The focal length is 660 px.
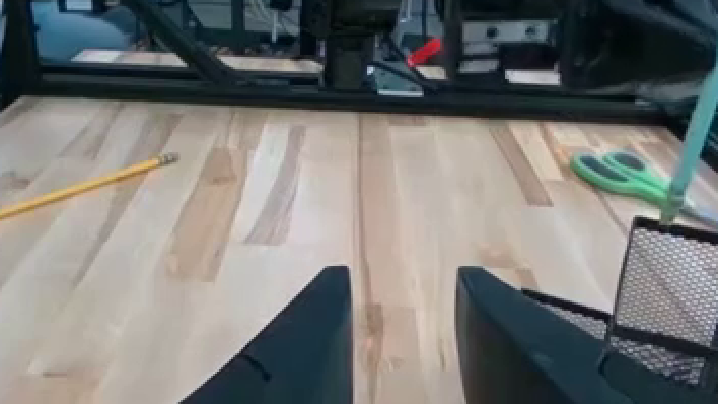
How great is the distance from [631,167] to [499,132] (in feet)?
0.46

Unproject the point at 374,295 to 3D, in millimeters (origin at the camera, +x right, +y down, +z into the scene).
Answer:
(10, 61, 436)

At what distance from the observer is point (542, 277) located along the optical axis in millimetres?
467

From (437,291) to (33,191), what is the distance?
1.095 feet

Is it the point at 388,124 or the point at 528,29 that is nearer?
the point at 528,29

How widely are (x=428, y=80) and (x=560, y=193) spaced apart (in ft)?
0.79

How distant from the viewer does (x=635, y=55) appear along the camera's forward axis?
0.30m

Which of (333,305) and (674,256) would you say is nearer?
(333,305)

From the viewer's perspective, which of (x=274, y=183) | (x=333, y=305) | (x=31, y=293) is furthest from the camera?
(x=274, y=183)

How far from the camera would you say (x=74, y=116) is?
67.5 cm

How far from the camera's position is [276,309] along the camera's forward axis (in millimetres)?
417

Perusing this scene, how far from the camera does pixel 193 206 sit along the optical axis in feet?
1.73

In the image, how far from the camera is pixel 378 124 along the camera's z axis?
70.1 centimetres

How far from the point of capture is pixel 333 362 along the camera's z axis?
0.07m

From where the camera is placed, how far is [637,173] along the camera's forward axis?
2.001 ft

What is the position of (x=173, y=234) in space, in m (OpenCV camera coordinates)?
(-0.137, 0.024, 0.488)

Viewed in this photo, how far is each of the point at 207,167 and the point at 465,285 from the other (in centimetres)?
50.9

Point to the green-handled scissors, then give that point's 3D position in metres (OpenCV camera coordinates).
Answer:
[633,175], at (0.252, -0.024, 0.605)
